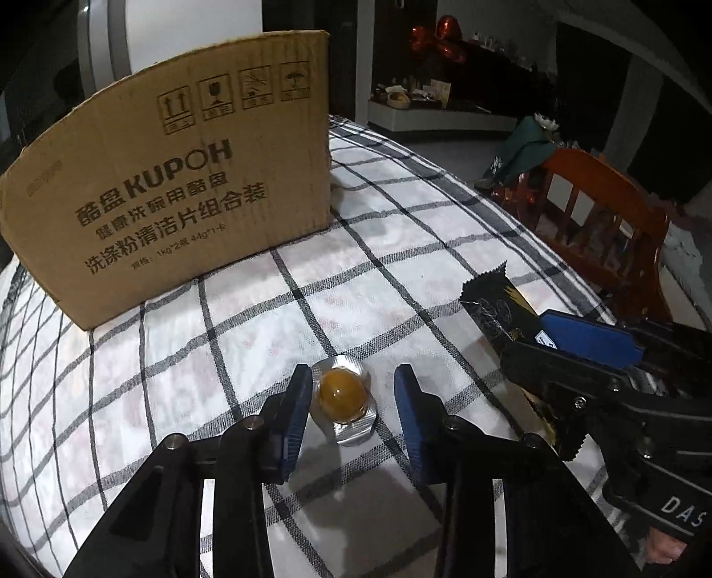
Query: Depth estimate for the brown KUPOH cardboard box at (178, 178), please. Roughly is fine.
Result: approx. 12 cm
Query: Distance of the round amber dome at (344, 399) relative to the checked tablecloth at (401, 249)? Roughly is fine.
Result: approx. 12 cm
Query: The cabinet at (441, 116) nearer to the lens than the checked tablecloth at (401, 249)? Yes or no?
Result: no
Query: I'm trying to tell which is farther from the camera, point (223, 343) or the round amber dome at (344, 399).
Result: point (223, 343)
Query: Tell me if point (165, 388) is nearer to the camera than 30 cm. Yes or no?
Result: yes
